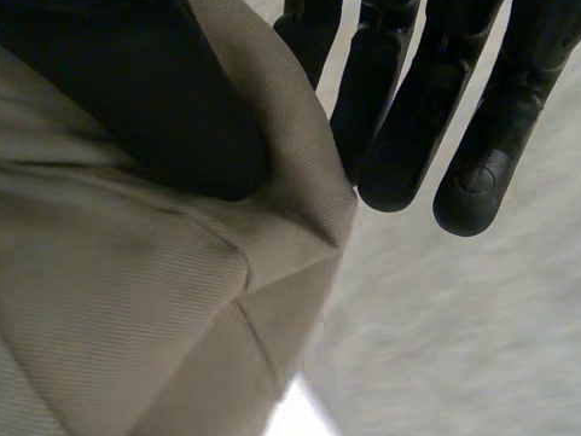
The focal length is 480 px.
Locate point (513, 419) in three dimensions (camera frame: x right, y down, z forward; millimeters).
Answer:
(281, 254, 577)

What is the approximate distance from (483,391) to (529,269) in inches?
6.67

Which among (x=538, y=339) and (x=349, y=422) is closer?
(x=538, y=339)

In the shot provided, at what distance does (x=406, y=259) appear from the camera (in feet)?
2.233

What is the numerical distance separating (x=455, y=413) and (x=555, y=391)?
0.127m

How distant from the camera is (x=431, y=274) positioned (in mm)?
658

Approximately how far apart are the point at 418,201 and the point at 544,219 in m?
0.169

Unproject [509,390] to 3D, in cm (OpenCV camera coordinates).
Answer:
(27.8, 22.0, 58.5)

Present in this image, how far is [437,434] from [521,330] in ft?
0.588

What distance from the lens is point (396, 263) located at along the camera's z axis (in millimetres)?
687

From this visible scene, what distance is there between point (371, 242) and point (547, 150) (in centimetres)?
27.2

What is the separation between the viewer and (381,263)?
27.55 inches

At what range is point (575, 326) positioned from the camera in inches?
21.95

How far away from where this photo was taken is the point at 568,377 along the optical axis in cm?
55.4

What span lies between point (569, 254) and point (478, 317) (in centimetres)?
13.9

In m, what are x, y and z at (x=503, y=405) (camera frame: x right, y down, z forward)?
(0.271, 0.239, 0.586)

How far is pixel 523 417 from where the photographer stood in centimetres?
57.2

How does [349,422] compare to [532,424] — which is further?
[349,422]

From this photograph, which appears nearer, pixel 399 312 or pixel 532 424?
pixel 532 424

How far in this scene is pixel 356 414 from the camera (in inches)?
26.96

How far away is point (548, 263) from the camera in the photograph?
583mm
